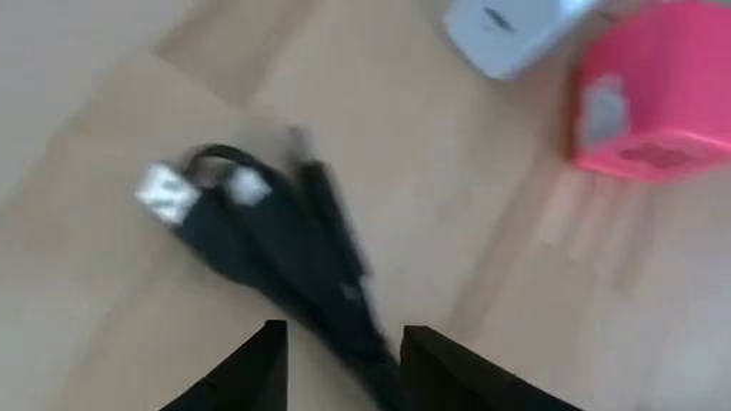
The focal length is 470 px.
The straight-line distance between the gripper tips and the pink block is 99 millimetres.
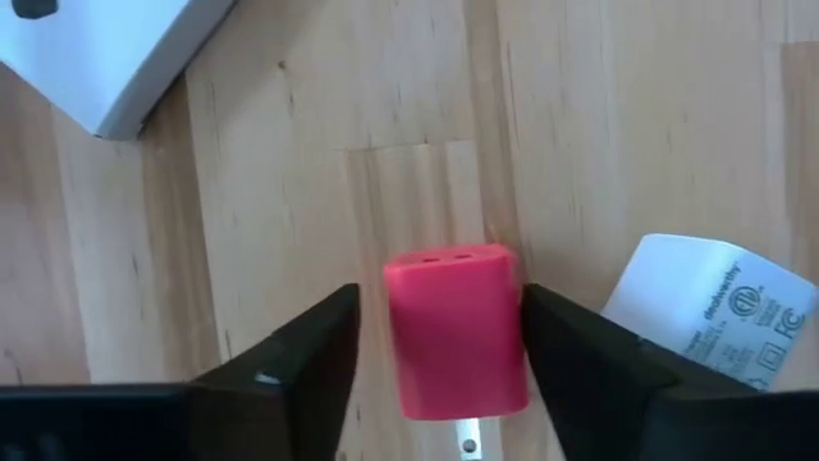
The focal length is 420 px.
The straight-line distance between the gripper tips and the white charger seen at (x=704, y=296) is 58 millimetres.
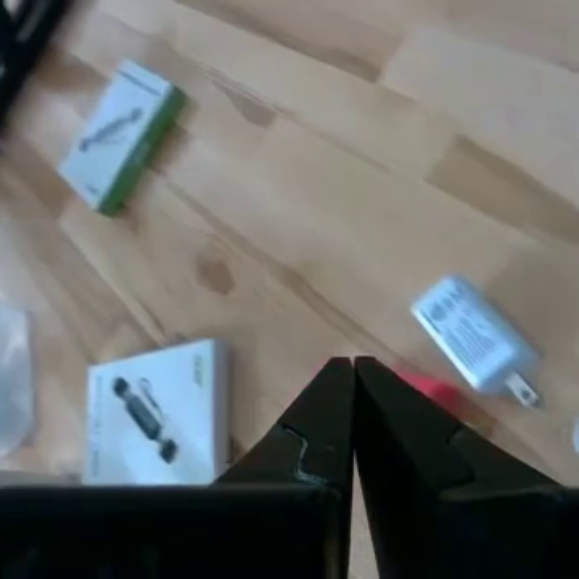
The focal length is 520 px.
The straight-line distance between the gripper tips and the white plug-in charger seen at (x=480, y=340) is 113 millimetres.
